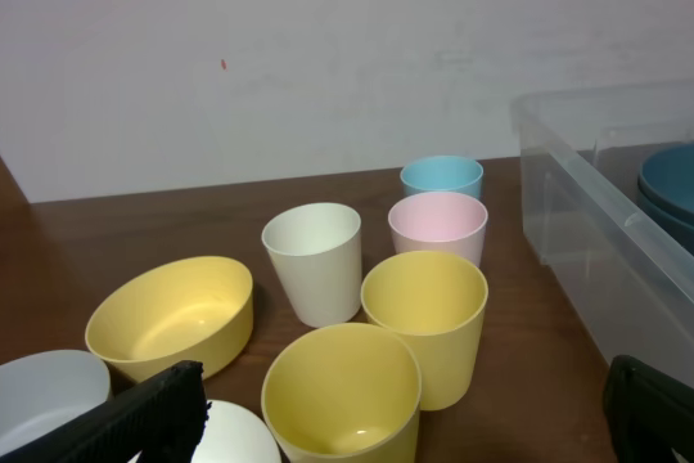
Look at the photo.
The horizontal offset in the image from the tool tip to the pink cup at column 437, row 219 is 3.5 centimeters right.
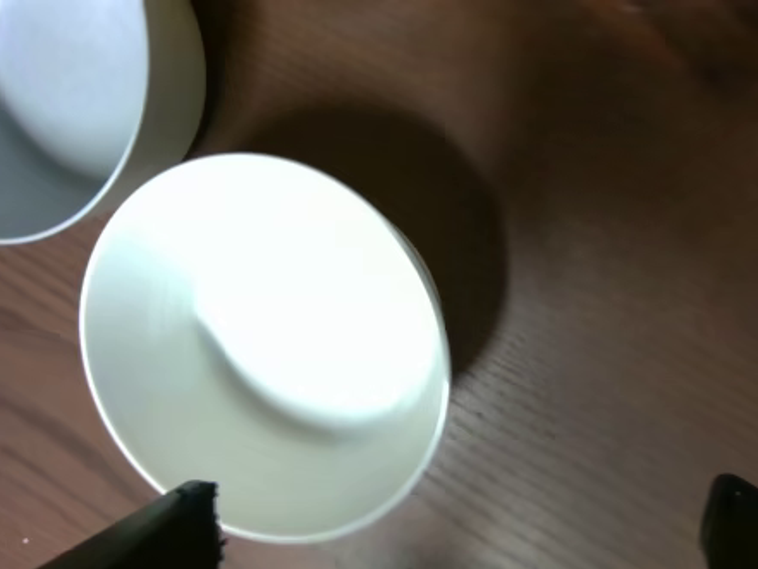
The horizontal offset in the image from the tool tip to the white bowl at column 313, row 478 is 4.7 centimeters left.
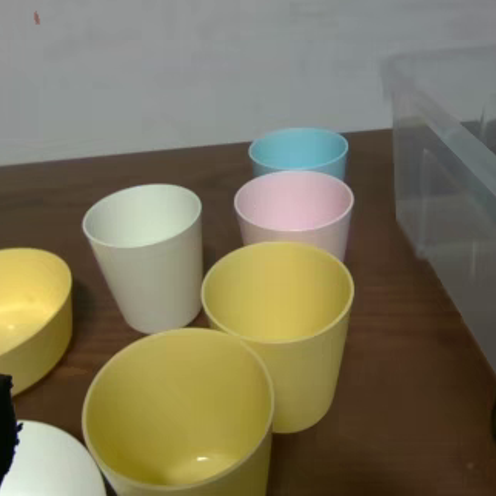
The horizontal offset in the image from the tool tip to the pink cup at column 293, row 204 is 3.5 centimeters right.
